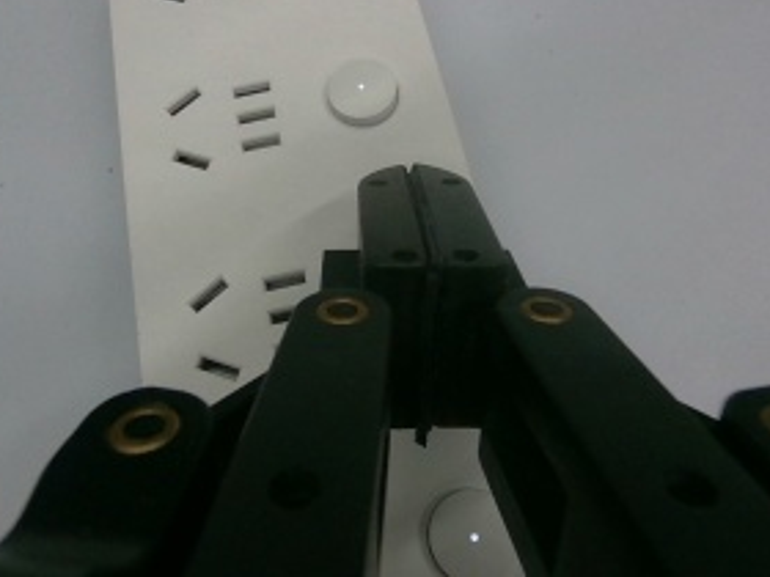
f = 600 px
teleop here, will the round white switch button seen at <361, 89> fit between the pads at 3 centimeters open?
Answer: yes
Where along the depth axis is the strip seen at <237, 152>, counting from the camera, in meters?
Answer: 0.120 meters
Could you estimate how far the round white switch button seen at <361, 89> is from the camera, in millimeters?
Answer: 122 millimeters
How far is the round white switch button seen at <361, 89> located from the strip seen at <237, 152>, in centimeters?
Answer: 2.8 centimeters
